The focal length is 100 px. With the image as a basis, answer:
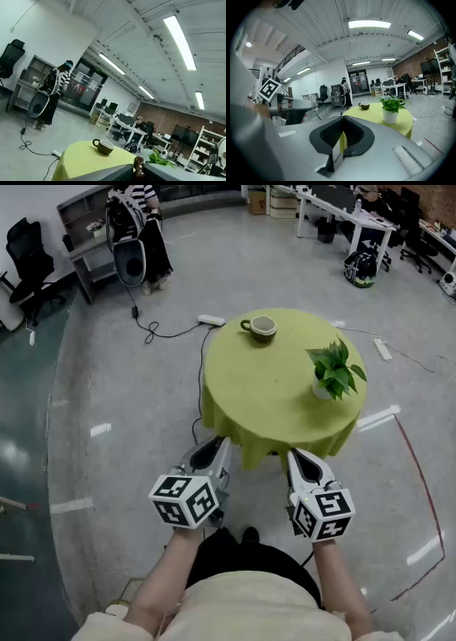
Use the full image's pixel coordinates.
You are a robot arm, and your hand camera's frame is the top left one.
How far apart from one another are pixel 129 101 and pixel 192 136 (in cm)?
367.5

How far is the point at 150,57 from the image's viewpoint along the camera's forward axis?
2.729 meters

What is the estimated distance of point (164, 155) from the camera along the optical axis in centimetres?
275.9

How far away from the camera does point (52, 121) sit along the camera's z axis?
2374 mm

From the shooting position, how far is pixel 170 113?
4.175 meters

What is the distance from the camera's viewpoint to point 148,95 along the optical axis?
454.6 centimetres

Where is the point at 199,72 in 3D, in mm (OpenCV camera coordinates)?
(2149, -610, 1896)

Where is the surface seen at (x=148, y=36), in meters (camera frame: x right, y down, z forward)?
(0.683, -1.174, 1.901)

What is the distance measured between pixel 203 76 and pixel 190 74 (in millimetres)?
381

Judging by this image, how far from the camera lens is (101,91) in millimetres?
4927

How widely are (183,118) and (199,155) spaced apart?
1888mm

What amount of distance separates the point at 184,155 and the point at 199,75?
3.298m

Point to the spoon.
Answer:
(137, 171)

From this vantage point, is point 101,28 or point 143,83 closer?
point 101,28

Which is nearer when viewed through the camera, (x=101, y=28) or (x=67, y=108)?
(x=101, y=28)

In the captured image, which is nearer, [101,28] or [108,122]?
[101,28]

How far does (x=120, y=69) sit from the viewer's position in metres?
3.572

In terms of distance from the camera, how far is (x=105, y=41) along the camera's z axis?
320.8 cm
